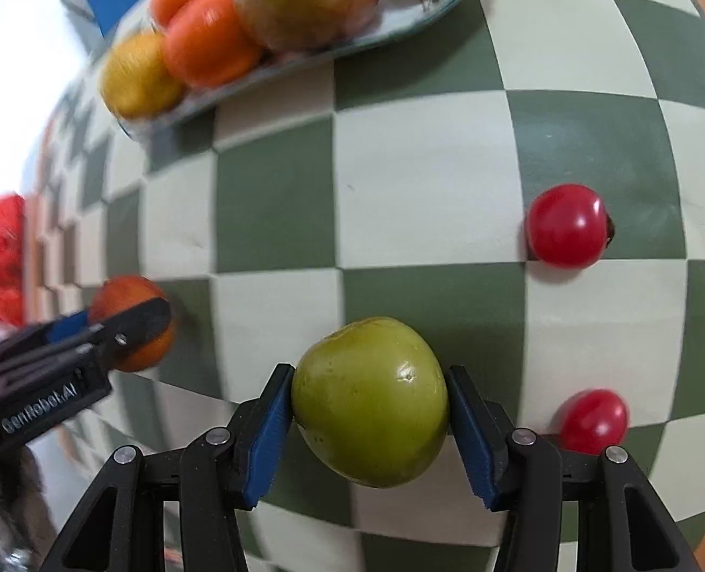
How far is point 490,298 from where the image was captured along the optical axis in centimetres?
11.5

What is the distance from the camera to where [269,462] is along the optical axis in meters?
0.080

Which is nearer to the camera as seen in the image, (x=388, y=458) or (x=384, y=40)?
(x=388, y=458)

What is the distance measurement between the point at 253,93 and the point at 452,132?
109 millimetres

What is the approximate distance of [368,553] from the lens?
0.145 m

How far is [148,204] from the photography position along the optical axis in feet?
0.629

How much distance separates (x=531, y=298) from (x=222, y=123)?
0.177 meters

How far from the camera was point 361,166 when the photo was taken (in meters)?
0.132

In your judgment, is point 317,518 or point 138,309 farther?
point 317,518

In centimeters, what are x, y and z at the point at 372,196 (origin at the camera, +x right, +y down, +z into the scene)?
(0.8, -3.6, 13.1)

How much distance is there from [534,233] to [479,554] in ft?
0.521

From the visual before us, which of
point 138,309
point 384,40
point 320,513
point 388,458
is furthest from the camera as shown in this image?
point 320,513

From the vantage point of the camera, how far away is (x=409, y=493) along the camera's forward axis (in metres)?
0.133

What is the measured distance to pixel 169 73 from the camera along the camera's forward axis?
141mm

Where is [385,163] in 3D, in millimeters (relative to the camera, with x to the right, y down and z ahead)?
(13, -50, 128)

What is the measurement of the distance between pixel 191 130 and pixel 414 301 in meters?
0.168

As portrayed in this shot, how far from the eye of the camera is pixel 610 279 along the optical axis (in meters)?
0.096
